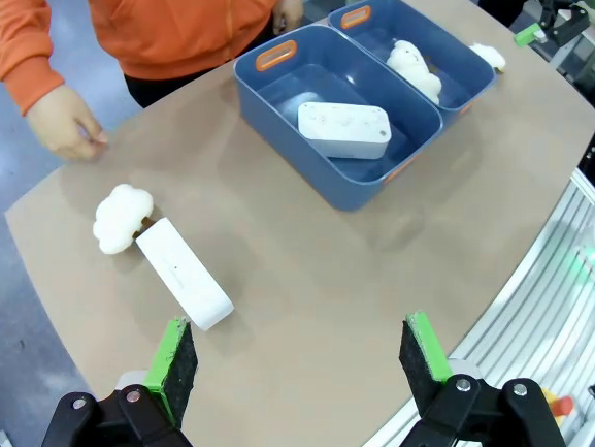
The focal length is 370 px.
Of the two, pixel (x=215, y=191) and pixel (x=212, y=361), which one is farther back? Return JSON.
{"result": "pixel (x=215, y=191)"}

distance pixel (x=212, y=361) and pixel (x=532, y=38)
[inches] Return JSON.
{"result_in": 21.8}

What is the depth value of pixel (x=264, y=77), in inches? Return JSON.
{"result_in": 23.1}

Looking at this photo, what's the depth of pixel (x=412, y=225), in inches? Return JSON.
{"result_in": 21.1}

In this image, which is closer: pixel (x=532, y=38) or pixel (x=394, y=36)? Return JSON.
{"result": "pixel (x=532, y=38)"}

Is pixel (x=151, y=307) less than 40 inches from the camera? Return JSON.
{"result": true}

